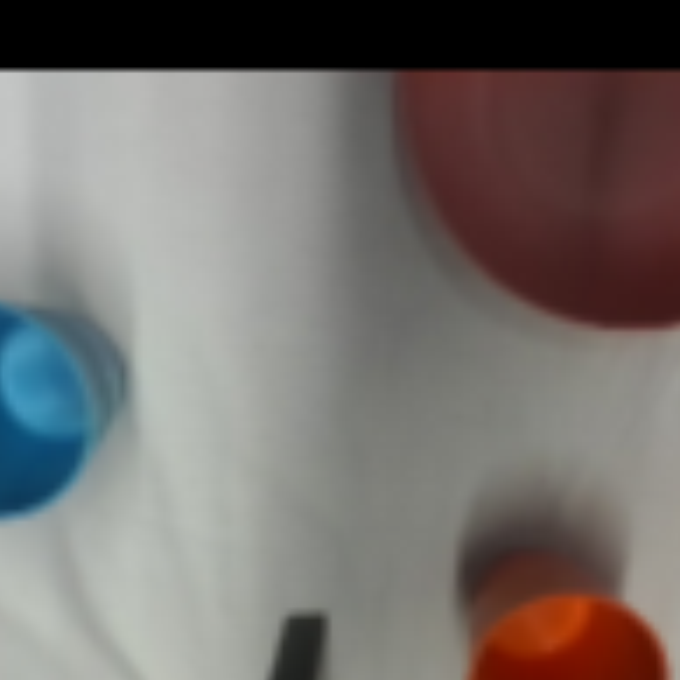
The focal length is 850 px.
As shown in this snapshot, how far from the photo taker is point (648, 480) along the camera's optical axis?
1.249 feet

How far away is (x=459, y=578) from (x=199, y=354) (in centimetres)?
15.8

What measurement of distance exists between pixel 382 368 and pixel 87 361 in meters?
0.123

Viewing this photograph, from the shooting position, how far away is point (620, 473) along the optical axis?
0.381m

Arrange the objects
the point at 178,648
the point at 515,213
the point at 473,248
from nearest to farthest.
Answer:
1. the point at 473,248
2. the point at 515,213
3. the point at 178,648

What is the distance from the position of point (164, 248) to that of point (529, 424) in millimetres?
176

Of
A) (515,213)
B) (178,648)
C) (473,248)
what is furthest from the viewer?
(178,648)

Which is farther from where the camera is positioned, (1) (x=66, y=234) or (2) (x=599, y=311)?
(1) (x=66, y=234)

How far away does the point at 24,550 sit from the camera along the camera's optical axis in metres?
0.399

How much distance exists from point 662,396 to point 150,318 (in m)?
0.230

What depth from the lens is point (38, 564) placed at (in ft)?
1.311

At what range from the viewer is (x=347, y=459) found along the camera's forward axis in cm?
38.7

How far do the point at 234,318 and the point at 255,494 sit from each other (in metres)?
0.079

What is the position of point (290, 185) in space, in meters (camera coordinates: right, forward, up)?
(-0.019, 0.378, 0.062)

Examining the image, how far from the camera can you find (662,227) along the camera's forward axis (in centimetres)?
36.1

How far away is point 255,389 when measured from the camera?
38.7 centimetres

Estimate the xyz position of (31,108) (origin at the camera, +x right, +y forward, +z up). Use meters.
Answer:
(-0.123, 0.382, 0.090)

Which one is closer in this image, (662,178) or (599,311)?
(599,311)

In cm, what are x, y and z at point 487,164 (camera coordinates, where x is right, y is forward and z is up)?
(6.1, 36.5, 7.0)

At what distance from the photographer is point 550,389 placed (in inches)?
14.95

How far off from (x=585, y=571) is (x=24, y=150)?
0.304 metres

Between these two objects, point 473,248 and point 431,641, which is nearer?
point 473,248

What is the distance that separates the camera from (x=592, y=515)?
1.259 feet
